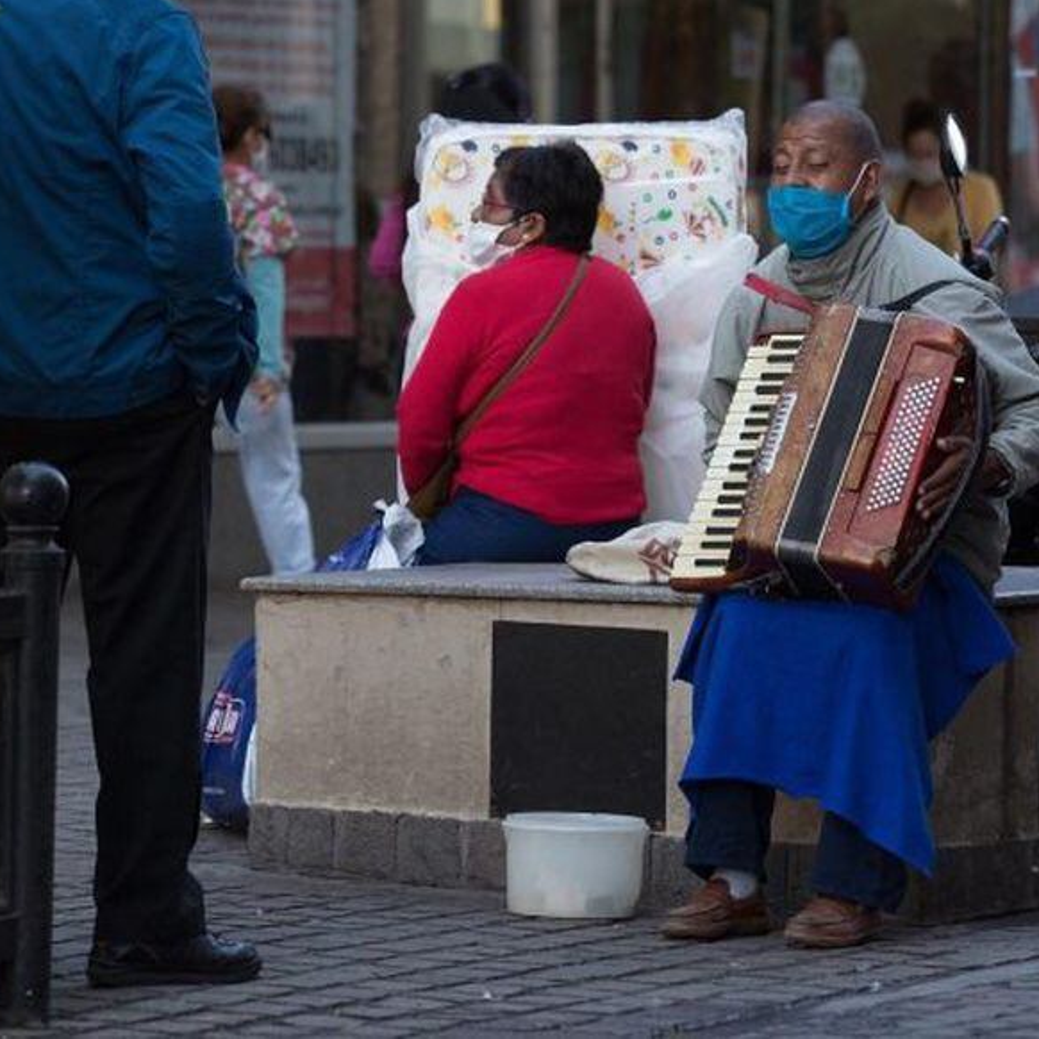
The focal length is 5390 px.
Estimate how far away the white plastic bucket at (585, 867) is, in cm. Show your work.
Edges: (505, 866), (645, 866)
Physical size ~ 28.4 cm
Size in the image = 645 - 505 = 140 px
Depth = focal length * physical size / size in the image = 5390 * 28.4 / 140 = 1093.4 cm
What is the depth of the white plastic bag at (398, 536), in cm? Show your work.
Edges: (396, 502), (396, 568)
Physical size ~ 15.5 cm
Size in the image = 568 - 502 = 66 px
Depth = focal length * physical size / size in the image = 5390 * 15.5 / 66 = 1265.8 cm
